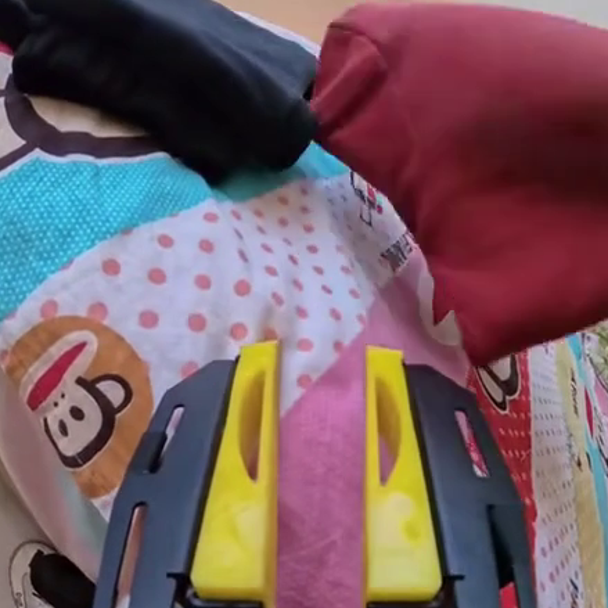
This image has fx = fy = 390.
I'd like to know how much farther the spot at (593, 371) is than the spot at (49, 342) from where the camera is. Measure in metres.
0.942
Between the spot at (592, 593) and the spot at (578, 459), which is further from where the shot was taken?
spot at (578, 459)
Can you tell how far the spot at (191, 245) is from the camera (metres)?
0.203
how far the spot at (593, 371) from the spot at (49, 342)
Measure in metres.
1.460
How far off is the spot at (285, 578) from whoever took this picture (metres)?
0.150
